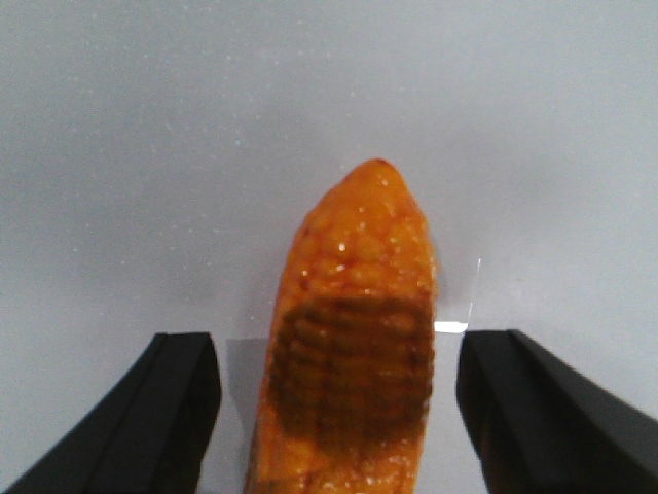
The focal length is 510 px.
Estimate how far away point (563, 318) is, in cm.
14.4
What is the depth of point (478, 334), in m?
0.109
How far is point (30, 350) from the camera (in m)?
0.148
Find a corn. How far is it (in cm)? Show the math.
Position in the image: (345, 388)
Opposite edges: (273, 320), (432, 346)
Size in pixels = sqrt((432 - 273)^2 + (346 - 320)^2) = 161 px
Physical size: about 3.5 cm
Distance = focal length * physical size / size in pixels = 510 * 3.5 / 161 = 11.1 cm
